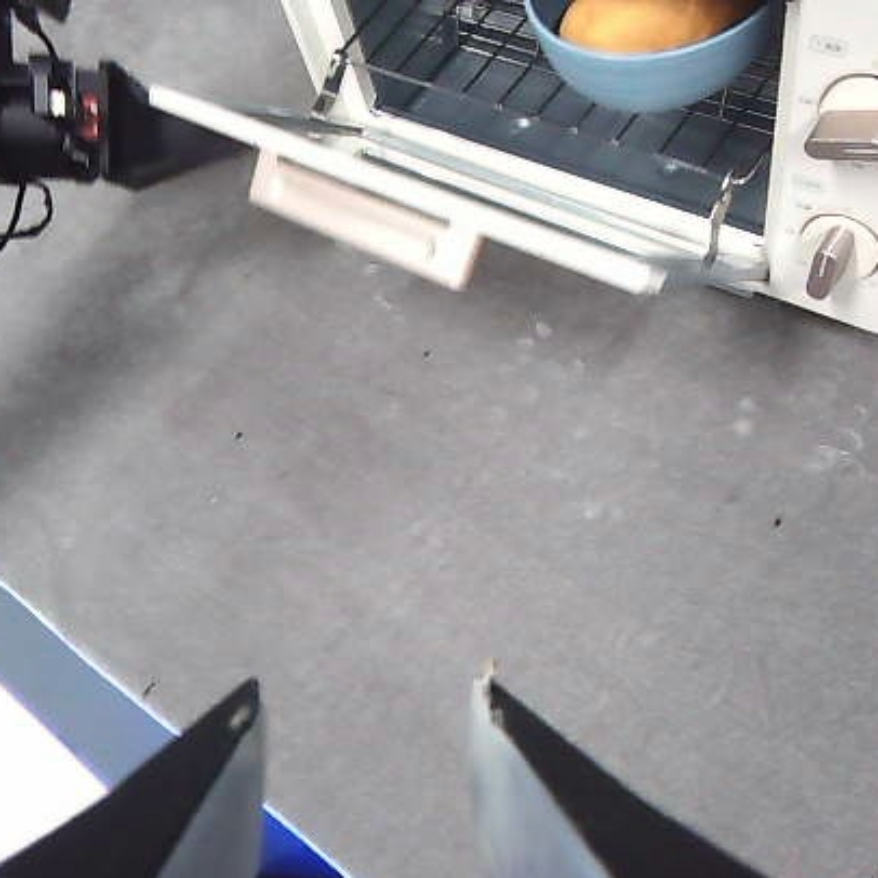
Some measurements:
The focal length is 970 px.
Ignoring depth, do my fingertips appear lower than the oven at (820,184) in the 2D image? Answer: Yes.
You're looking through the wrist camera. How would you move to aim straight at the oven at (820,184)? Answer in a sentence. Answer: Pointing the fingers straight at the oven at (820,184) calls for a shift of 0.192 m right and 0.053 m up.
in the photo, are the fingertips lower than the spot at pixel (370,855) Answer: No.
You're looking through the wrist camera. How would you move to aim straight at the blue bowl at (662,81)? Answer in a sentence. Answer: Pointing the fingers straight at the blue bowl at (662,81) calls for a shift of 0.128 m right and 0.095 m up.
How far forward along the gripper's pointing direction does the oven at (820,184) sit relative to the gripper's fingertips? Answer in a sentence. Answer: The forward distance from the fingertips along the gripper's axis to the oven at (820,184) is 0.323 m.
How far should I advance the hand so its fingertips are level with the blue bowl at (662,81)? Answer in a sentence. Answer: Counting only the direction the gripper points, the blue bowl at (662,81) is ahead of the jaw tips by 0.351 m.
